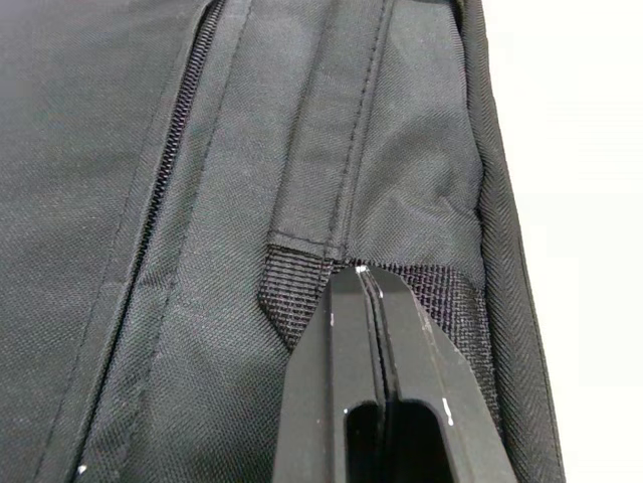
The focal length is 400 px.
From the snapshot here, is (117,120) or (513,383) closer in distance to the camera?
(513,383)

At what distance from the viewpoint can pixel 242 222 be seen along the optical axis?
0.336ft

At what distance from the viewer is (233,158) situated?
4.34 inches

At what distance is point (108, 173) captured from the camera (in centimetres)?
11.1

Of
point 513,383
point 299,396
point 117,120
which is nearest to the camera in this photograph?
point 299,396

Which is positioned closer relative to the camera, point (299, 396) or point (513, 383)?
point (299, 396)

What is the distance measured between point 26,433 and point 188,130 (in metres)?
0.08

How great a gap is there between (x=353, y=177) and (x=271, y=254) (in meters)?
0.03

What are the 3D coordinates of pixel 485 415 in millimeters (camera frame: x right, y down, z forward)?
(25, 26, 59)

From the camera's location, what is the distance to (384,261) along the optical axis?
0.10 meters

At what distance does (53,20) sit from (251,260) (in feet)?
0.42

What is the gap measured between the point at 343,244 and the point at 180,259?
40mm

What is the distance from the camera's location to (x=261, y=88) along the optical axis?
124mm

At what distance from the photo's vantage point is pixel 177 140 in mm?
115

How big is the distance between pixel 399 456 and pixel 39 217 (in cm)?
10.9

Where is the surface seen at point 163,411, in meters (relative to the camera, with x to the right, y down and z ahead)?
(-0.032, 0.035, 0.081)

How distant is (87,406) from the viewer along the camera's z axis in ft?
0.27

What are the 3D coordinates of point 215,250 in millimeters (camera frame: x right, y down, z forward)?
(-26, 3, 98)

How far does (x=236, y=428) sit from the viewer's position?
84 mm

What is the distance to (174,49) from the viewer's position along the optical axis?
0.14 meters

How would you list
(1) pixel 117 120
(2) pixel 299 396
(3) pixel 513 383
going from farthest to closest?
(1) pixel 117 120 > (3) pixel 513 383 > (2) pixel 299 396

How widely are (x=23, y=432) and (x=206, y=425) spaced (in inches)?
1.54

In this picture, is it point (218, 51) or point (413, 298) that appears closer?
point (413, 298)
